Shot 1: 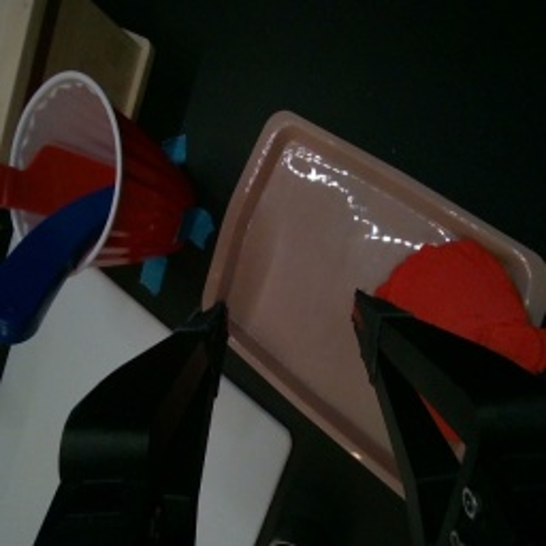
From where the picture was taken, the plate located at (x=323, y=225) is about 10 inches away.
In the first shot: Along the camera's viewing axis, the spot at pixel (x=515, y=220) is 8 inches out.
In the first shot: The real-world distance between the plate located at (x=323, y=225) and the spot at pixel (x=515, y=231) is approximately 5 inches.
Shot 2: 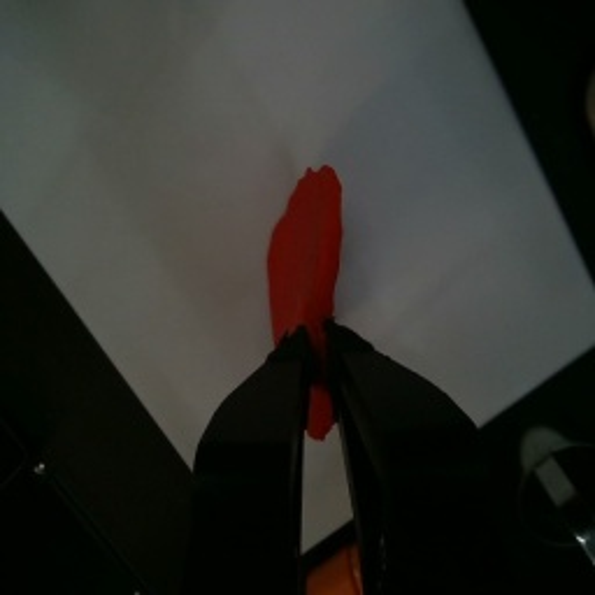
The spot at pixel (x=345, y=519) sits 10 inches from the camera.
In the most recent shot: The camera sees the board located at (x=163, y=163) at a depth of 9 inches.
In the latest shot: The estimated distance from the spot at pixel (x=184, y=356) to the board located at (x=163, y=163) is 4 inches.
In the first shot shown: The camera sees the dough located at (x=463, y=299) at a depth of 8 inches.
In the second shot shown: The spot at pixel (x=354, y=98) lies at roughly 8 inches from the camera.
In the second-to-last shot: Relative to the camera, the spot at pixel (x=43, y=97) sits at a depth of 8 inches.
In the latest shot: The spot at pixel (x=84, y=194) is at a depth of 9 inches.
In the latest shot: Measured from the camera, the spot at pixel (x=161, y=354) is 10 inches away.
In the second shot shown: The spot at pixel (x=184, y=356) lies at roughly 10 inches from the camera.
